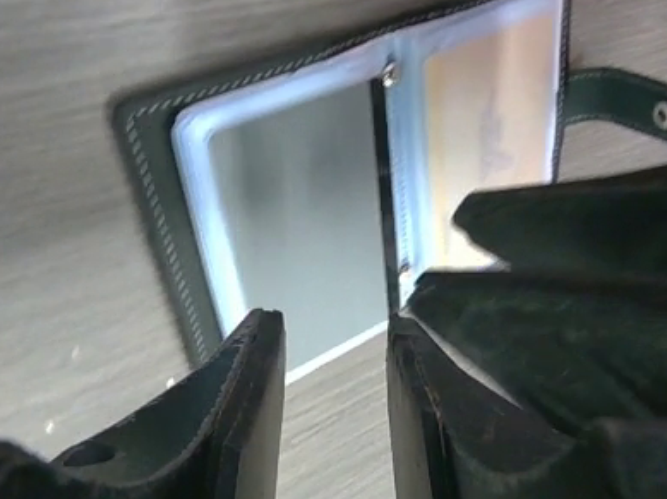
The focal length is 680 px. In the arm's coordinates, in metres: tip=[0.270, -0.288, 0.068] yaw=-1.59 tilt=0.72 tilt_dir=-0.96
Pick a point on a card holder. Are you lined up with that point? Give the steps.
Card holder: pixel (302, 177)
Going straight down, the gripper lands at: (232, 243)
Error right in the picture ~ 0.026 m
Error up in the picture ~ 0.012 m
Picture right, in the arm's axes = (cos(yaw), sin(yaw)) = (cos(-1.59), sin(-1.59)) = (-0.019, -1.000)
Picture up, in the arm's axes = (-sin(yaw), cos(yaw)) = (1.000, -0.019)
Move = error right * picture right + error up * picture up = 0.026 * (-0.019, -1.000) + 0.012 * (1.000, -0.019) = (0.012, -0.026) m
New position = tip + move = (0.270, -0.288) + (0.012, -0.026) = (0.282, -0.314) m
Distance to move = sqrt(0.012**2 + (-0.026)**2) = 0.029 m
Lined up (within 0.02 m)? 0.029 >= 0.02, so no
